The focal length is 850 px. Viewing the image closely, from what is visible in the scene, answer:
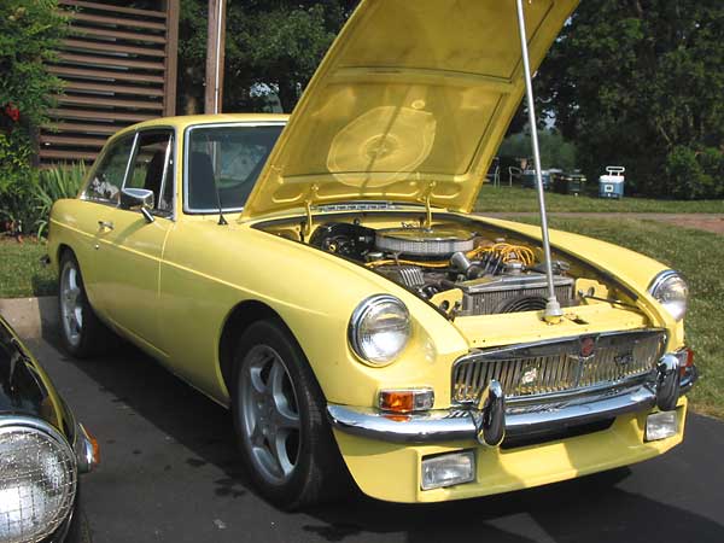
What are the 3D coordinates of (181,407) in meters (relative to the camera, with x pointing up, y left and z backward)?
(-0.74, 0.98, -4.62)

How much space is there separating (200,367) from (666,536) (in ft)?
6.81

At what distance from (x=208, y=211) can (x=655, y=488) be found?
2.45 m

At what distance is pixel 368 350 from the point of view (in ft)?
9.67

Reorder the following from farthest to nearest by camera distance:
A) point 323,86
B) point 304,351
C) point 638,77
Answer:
point 638,77
point 323,86
point 304,351

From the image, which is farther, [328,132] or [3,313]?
[3,313]

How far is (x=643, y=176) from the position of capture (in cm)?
2306

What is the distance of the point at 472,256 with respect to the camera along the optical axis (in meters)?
4.20

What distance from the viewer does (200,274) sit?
3758mm

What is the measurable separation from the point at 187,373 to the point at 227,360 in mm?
441

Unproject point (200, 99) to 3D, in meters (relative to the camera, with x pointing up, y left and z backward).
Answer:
(3.82, 3.58, -18.86)

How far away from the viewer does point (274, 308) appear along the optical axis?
327 cm

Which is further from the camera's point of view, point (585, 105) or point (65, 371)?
point (585, 105)

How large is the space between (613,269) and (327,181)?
1.49 meters

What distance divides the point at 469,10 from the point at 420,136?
0.86 m

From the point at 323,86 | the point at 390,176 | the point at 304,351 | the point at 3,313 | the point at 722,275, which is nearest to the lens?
the point at 304,351

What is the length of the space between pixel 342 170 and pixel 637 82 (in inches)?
811

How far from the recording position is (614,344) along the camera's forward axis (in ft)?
10.9

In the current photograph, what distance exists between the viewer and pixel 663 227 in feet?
36.9

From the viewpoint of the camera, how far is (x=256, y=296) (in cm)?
337

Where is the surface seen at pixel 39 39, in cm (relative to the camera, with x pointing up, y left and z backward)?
(227, 315, -827)

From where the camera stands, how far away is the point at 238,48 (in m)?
17.1

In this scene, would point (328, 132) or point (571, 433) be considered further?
point (328, 132)
